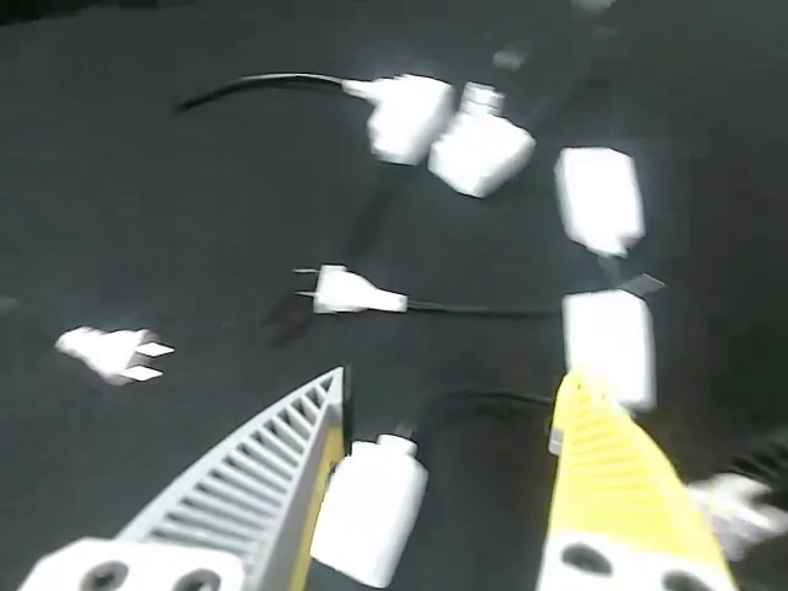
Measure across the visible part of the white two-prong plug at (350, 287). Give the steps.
Real size ≈ 2.0 cm
Endpoints: (350, 272), (351, 310)
Size in the image = √((351 - 350)² + (310 - 272)²) = 38 px
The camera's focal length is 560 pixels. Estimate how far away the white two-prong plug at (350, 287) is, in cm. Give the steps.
Depth = focal length · real size / size in the image = 560 · 2.0 / 38 = 29.5 cm
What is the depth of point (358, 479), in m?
0.238
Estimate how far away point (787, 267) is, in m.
0.293
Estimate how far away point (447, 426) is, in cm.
25.7
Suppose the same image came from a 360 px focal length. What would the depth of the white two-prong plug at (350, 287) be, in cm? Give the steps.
Depth = focal length · real size / size in the image = 360 · 2.0 / 38 = 18.9 cm
